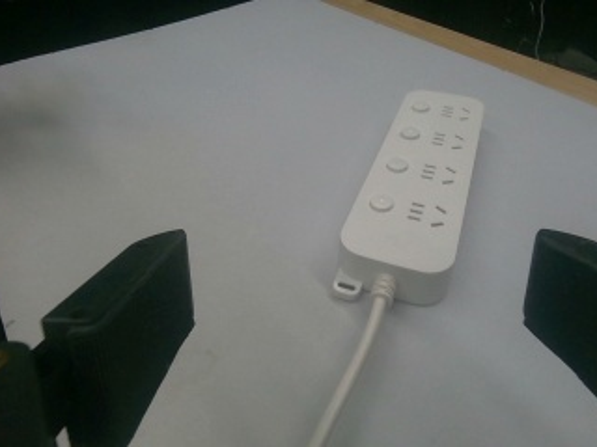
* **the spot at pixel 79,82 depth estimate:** 18.4 inches
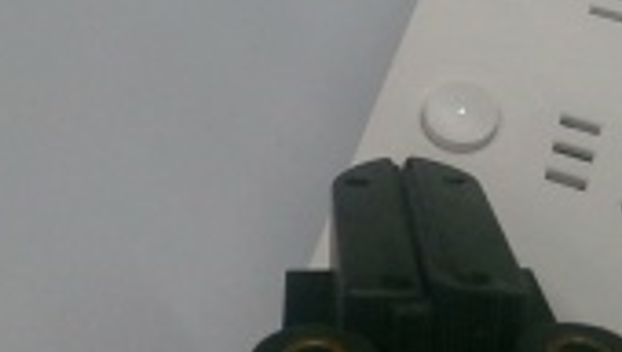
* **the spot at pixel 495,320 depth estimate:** 3.0 inches
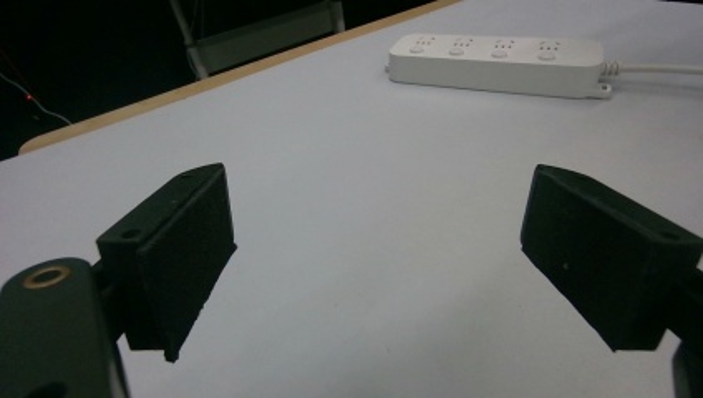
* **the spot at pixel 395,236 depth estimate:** 9.3 inches
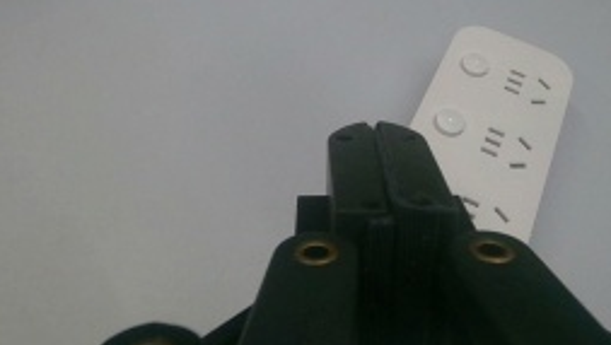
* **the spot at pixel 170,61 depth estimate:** 11.7 inches
